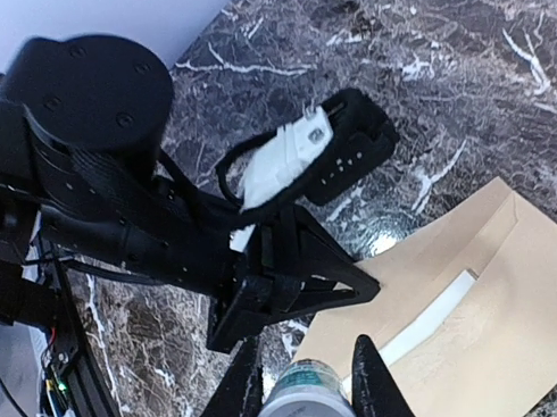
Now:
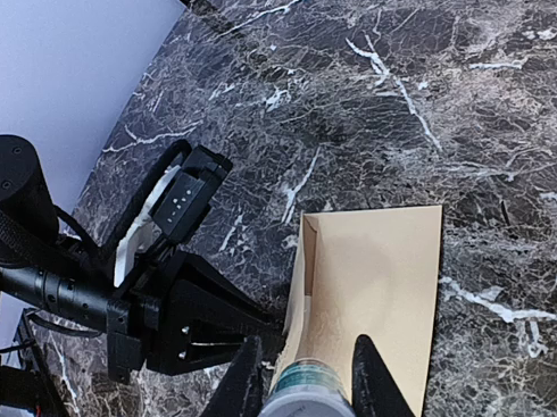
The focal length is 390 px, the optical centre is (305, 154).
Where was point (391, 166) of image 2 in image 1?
[543, 186]
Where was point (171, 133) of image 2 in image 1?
[272, 68]
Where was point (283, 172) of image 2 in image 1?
[419, 154]
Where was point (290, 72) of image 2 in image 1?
[434, 45]
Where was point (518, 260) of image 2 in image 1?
out of view
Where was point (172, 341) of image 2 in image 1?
moved
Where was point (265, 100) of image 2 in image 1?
[401, 67]
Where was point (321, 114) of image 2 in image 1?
[470, 104]
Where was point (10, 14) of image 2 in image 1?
out of view
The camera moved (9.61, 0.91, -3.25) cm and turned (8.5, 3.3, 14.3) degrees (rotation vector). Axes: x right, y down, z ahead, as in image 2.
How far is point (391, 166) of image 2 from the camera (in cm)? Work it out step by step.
Same point in image 1: (543, 186)
Lens distortion: too large to triangulate
Depth: about 27.9 cm
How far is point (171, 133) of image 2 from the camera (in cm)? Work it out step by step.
Same point in image 1: (272, 68)
Lens distortion: too large to triangulate
Depth: about 49.8 cm
